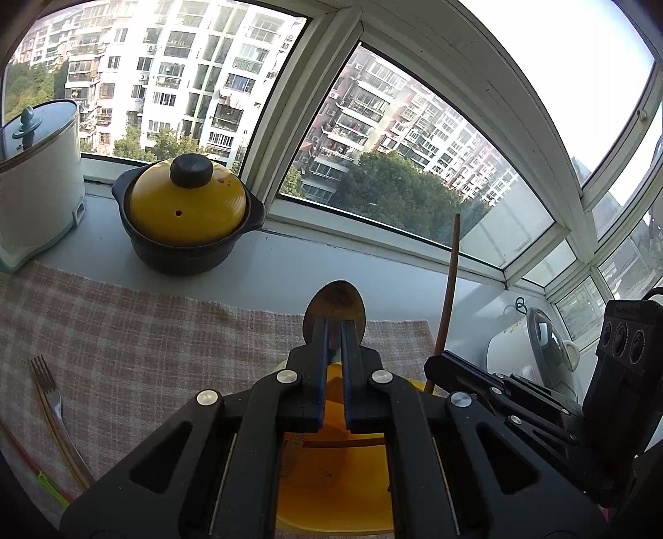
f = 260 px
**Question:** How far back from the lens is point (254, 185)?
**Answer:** approximately 0.353 m

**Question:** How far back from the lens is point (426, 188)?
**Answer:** approximately 0.470 m

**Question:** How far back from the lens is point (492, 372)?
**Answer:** approximately 0.378 m

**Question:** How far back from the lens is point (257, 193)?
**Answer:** approximately 0.355 m

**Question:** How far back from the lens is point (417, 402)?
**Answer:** approximately 0.065 m

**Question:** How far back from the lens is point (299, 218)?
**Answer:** approximately 0.431 m

